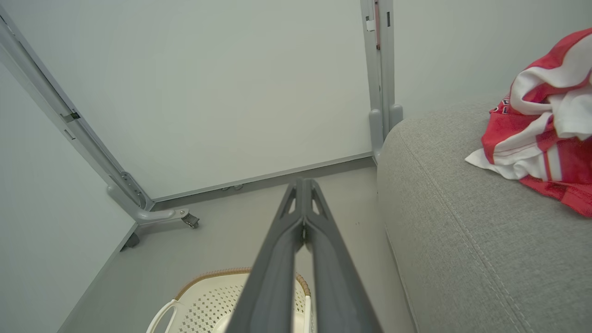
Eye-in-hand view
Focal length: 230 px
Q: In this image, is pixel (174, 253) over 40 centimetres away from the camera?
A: Yep
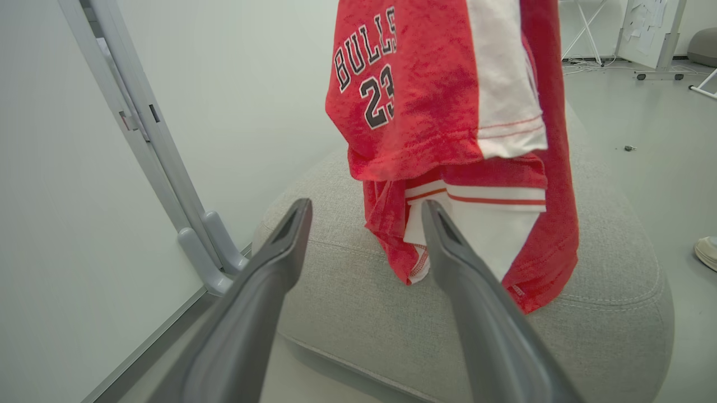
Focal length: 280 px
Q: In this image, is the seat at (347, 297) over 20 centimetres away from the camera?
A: Yep
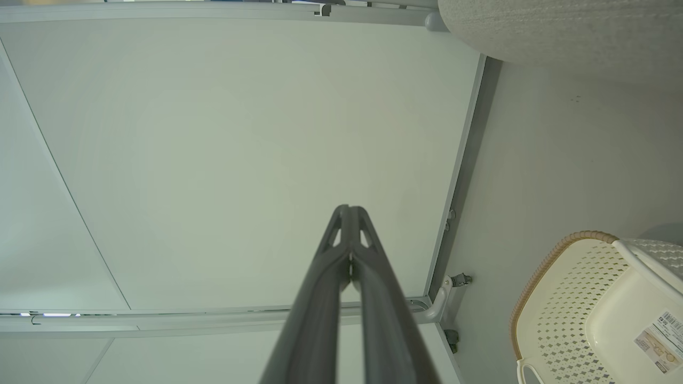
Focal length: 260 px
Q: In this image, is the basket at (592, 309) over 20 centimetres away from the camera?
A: Yep
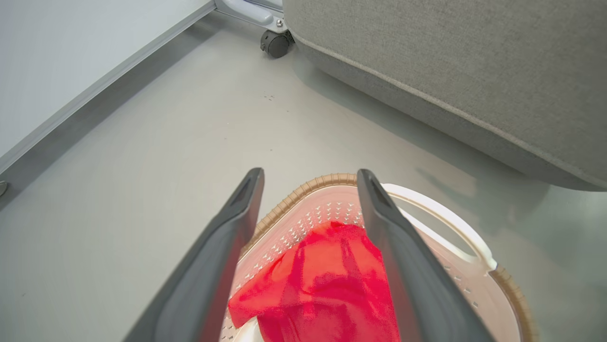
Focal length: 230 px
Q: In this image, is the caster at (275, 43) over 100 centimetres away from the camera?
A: Nope
